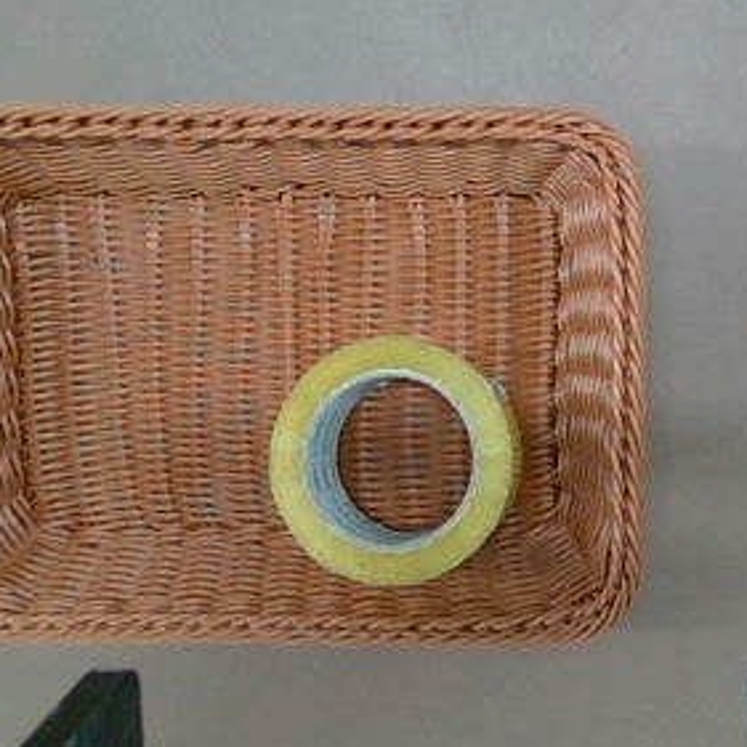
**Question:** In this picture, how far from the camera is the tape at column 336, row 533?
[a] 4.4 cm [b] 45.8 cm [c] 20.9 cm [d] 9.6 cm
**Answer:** [b]

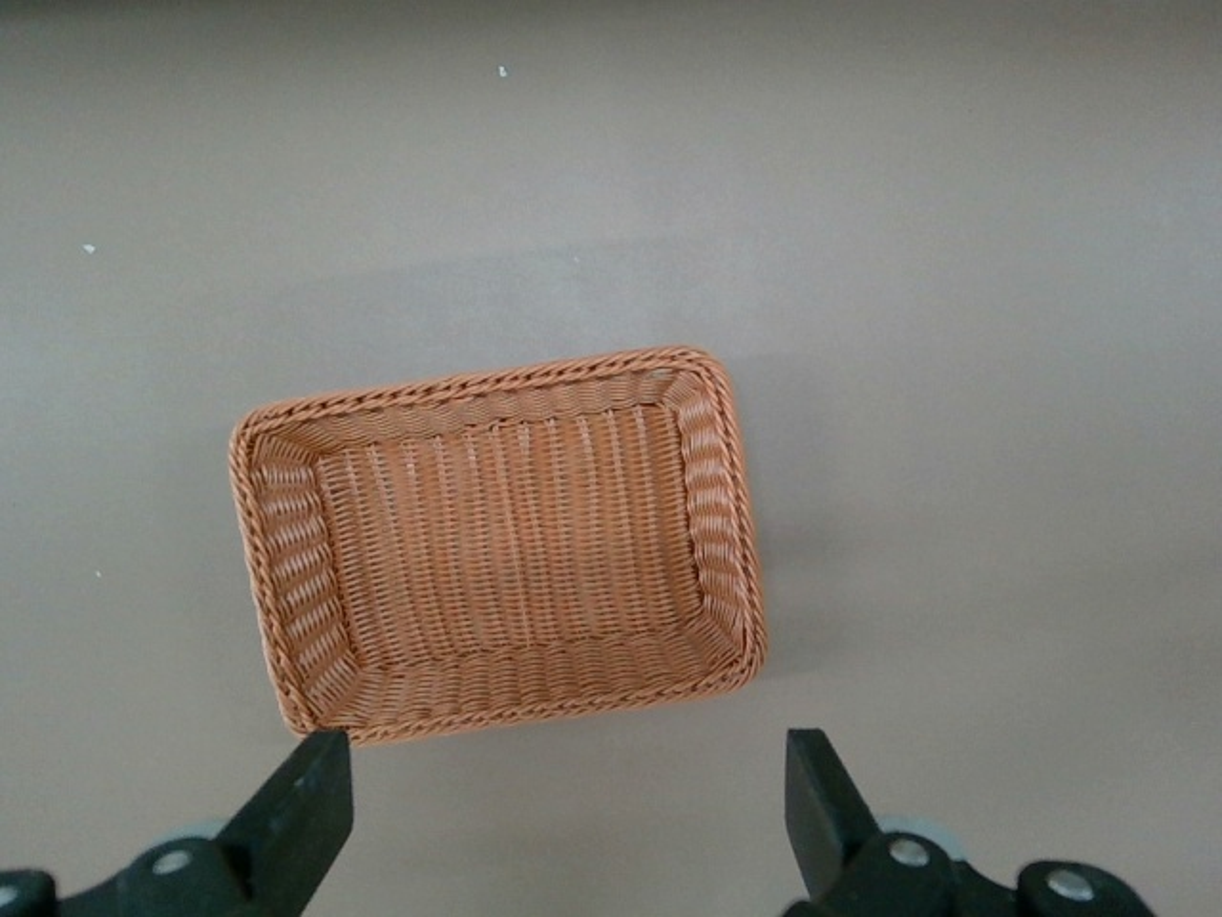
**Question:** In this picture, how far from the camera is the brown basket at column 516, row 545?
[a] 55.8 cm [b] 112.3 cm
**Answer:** [a]

